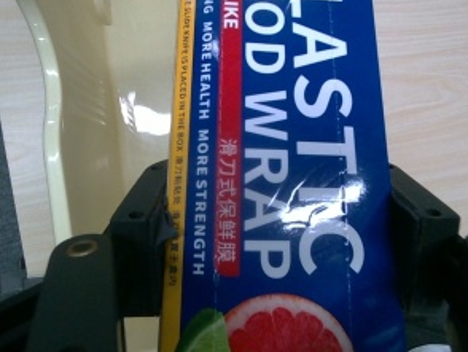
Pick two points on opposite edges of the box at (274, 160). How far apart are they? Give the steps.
True span ~ 5.5 cm
Endpoints: (171, 160), (387, 160)
Span in the image = 387 - 171 = 216 px
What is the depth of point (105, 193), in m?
0.280
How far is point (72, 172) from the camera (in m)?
0.213
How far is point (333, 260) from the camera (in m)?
0.080
